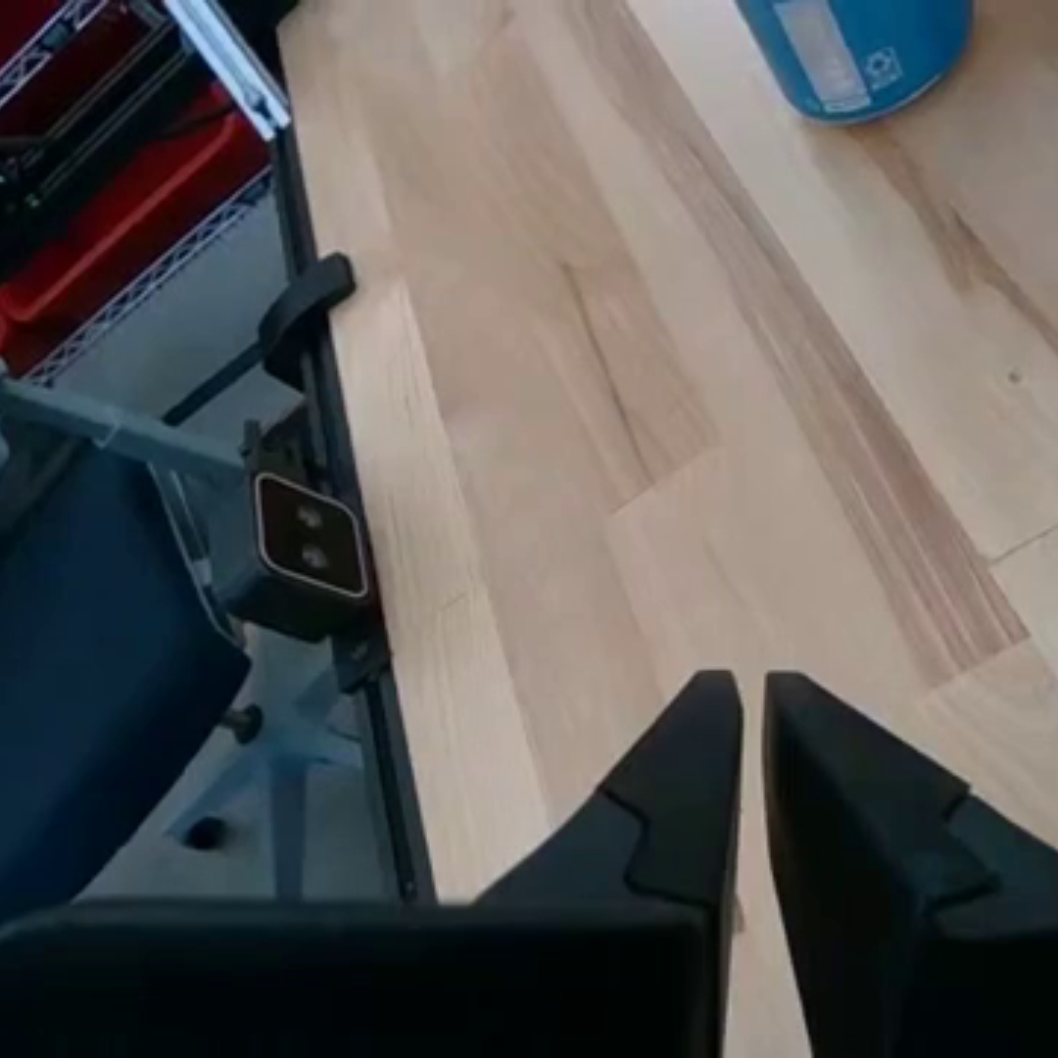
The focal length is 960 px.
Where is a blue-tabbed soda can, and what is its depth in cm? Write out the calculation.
Location: (862, 54)
Edge pixels: (768, 61), (956, 61)
Size in pixels = 956 - 768 = 188 px
Actual size ≈ 5.9 cm
Depth = focal length · actual size / size in pixels = 960 · 5.9 / 188 = 30.1 cm
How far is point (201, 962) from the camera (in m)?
0.035
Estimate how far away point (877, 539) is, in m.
0.255
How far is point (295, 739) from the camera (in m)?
1.359
